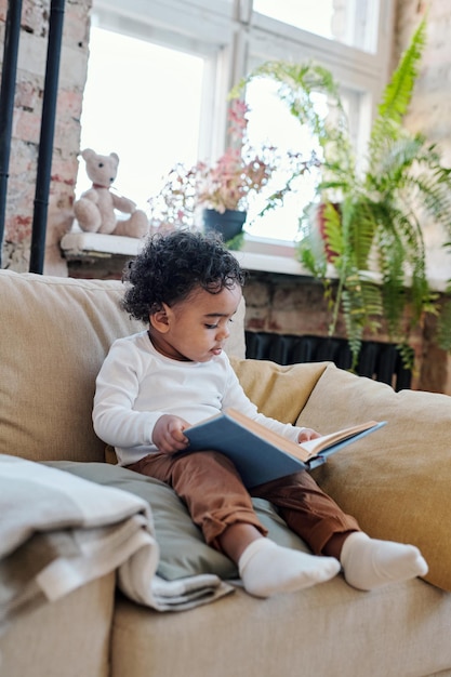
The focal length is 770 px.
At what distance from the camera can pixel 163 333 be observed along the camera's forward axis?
1648 millimetres

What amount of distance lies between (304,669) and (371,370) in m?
2.06

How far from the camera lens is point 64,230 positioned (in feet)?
7.83

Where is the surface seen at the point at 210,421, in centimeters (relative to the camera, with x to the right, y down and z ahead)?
(-2, 13, 123)

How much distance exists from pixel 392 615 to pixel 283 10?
2.61 m

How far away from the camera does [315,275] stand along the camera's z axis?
280 centimetres

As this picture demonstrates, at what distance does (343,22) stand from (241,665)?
2.97m

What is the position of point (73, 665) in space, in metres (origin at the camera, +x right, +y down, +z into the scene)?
(-0.19, 0.40, 0.95)

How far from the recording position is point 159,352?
1.65 meters

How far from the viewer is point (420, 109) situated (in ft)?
10.7

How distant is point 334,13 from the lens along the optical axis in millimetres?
3318

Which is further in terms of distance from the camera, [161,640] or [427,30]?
[427,30]

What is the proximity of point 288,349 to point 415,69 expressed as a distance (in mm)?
1194

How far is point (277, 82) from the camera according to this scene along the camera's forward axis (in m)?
3.04

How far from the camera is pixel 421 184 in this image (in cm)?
290

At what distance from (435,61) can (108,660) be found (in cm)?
289

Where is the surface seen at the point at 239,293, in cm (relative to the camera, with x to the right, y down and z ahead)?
(3, -10, 166)

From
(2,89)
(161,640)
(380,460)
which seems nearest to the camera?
(161,640)

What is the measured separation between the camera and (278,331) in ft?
9.90

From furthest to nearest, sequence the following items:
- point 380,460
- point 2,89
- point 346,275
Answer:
point 346,275, point 2,89, point 380,460

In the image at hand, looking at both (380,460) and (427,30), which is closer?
(380,460)

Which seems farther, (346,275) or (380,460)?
(346,275)

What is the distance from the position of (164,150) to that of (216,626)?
215cm
